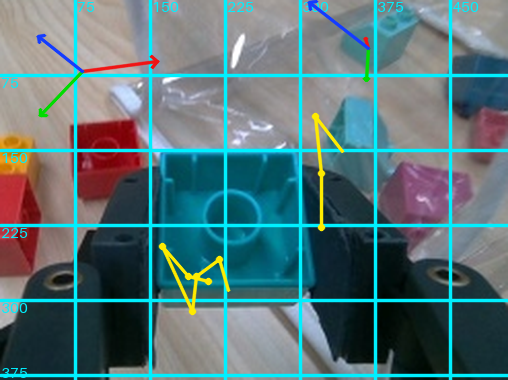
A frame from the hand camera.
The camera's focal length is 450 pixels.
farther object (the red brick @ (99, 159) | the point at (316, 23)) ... The point at (316, 23).
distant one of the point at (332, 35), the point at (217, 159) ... The point at (332, 35).
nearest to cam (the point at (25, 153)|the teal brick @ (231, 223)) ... The teal brick @ (231, 223).
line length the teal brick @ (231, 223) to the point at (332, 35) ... 26 centimeters.
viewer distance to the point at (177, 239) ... 9 centimeters.
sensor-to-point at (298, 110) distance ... 27 centimeters.
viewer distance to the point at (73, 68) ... 26 centimeters.
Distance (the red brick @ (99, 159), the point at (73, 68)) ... 10 centimeters.
